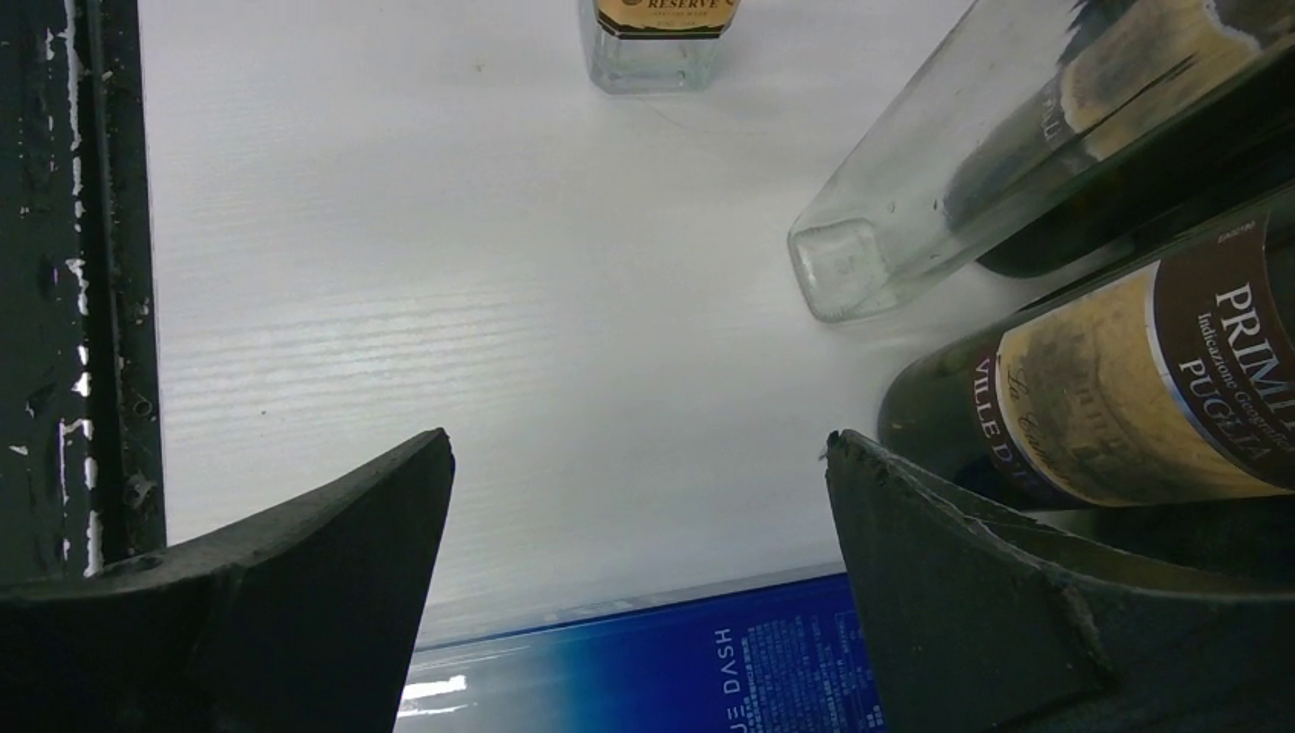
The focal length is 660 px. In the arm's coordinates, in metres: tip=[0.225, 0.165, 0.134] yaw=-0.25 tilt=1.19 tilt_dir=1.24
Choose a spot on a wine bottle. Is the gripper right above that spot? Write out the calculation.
Wine bottle: at (1112, 400)
Spot straight below the gripper: (577, 499)
Gap right in the image ≈ 0.129 m
Gap up in the image ≈ 0.016 m
Image right, in the arm's axes = (cos(yaw), sin(yaw)) = (cos(-0.25), sin(-0.25)) = (0.969, -0.247)
Image up, in the arm's axes = (-sin(yaw), cos(yaw)) = (0.247, 0.969)
Move = gap right · image right + gap up · image up = 0.129 · (0.969, -0.247) + 0.016 · (0.247, 0.969) = (0.129, -0.016) m
Goal = tip + move = (0.225, 0.165) + (0.129, -0.016) = (0.354, 0.149) m
Distance to move = √(0.129² + (-0.016)²) = 0.130 m
Lined up (within 0.02 m)? 0.130 ≥ 0.02, so no
